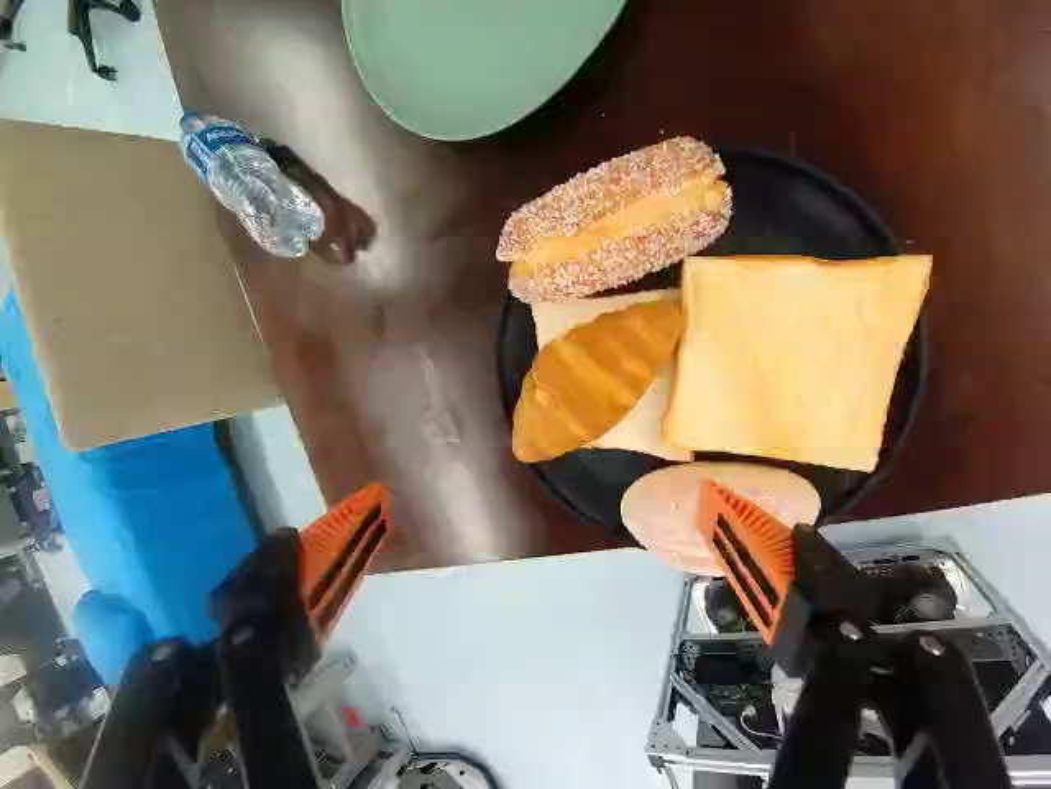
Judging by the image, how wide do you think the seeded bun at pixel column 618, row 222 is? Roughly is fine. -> About 2 in.
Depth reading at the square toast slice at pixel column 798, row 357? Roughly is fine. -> About 8 in.
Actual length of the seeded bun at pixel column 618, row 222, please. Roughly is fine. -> About 5 in.
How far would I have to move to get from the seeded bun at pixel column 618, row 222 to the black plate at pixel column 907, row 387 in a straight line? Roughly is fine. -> About 7 in.
